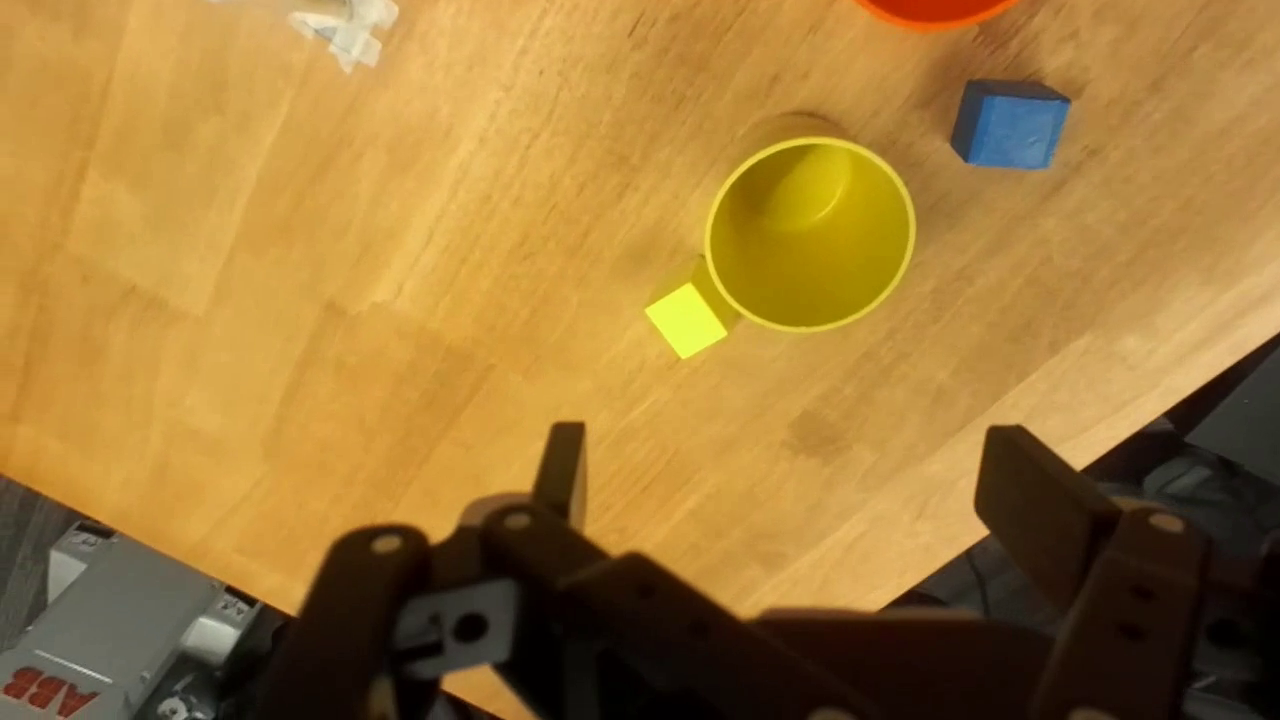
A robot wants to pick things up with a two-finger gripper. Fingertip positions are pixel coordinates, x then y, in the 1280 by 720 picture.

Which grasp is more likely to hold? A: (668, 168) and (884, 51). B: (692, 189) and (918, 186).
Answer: B

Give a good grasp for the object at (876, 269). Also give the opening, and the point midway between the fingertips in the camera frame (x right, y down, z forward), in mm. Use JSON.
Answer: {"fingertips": [[699, 203], [891, 147]], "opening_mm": 90, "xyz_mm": [69, -88, 341]}

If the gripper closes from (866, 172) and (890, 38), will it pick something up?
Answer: No

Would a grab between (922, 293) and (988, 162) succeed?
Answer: No

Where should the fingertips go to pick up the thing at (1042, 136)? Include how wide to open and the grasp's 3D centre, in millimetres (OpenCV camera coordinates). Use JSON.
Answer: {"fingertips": [[952, 44], [1048, 185]], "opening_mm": 79, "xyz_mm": [155, -106, 317]}

